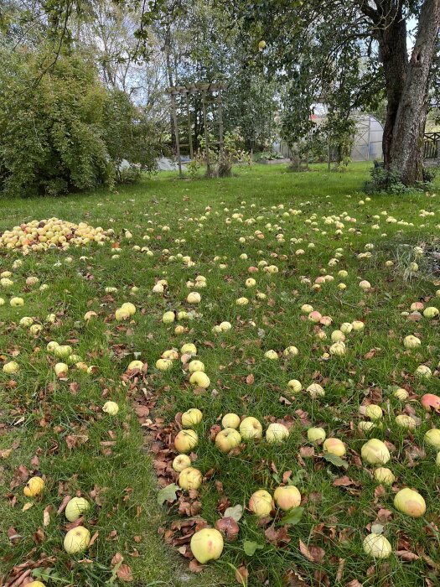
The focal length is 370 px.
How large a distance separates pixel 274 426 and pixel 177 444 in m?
0.54

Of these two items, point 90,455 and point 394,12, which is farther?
point 394,12

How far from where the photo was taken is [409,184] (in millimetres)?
8781

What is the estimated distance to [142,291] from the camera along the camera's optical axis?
4.02m

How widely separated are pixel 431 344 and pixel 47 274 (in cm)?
408

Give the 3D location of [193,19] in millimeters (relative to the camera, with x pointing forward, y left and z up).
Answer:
(19188, 1376, 14043)

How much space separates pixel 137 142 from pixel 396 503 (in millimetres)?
12566

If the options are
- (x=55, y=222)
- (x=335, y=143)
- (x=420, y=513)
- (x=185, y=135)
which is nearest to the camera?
(x=420, y=513)

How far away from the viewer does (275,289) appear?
3900 millimetres

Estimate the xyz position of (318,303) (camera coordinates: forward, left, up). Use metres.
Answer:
(3.57, -0.94, -0.09)

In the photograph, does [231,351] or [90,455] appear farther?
[231,351]

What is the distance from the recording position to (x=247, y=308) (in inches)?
140

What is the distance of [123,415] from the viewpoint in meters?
2.29

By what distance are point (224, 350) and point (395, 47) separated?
9237 millimetres

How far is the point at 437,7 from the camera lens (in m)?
7.07

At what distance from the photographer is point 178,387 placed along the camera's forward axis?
8.24 ft

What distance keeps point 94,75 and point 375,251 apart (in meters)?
10.6

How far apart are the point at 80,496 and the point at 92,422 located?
1.70 feet

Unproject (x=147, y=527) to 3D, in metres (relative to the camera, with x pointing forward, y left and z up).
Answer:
(1.68, 0.33, -1.05)

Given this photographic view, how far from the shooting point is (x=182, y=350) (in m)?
2.85

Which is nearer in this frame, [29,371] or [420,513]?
[420,513]

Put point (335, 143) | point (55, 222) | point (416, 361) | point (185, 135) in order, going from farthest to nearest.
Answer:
point (185, 135) > point (335, 143) > point (55, 222) > point (416, 361)

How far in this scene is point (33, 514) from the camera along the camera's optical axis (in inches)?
67.3
